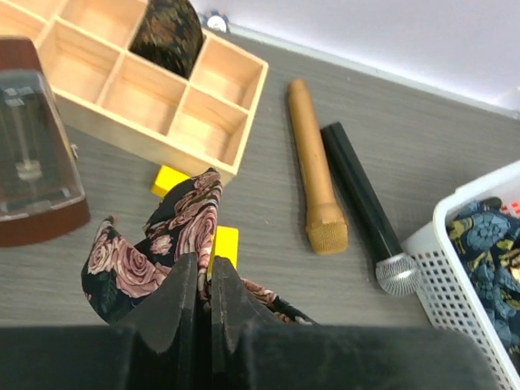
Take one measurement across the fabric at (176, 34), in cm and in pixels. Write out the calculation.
Real size ≈ 6.8 cm
Edge pixels: (142, 21), (202, 45)
Size in pixels = √((202 - 142)² + (45 - 21)²) = 65 px
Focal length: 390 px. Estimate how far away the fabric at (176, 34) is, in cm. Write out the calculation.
Distance = focal length · real size / size in pixels = 390 · 6.8 / 65 = 40.8 cm
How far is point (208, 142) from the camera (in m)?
0.47
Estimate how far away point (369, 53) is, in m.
0.60
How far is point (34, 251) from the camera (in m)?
0.37
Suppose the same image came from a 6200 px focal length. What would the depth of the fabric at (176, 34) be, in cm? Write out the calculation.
Distance = focal length · real size / size in pixels = 6200 · 6.8 / 65 = 648.6 cm
